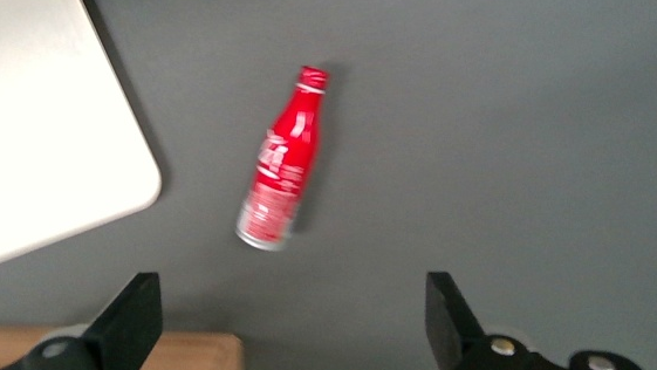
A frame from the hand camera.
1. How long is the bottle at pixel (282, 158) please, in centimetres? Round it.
19
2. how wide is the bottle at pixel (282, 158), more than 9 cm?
No.
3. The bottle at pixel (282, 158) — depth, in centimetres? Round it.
43
